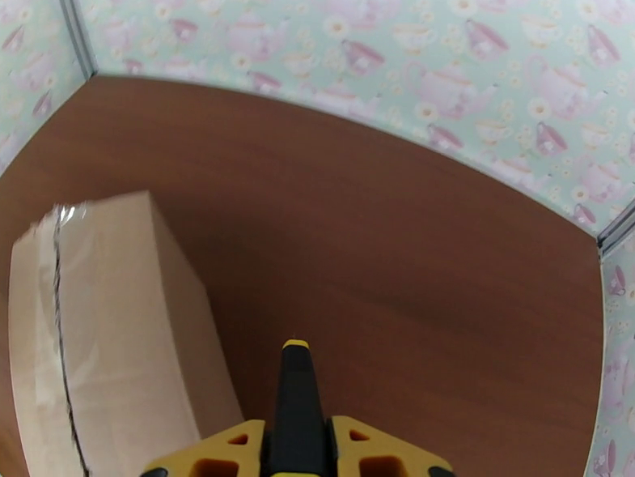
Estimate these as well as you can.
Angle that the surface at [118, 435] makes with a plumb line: 82 deg
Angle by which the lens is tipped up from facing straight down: 31 deg
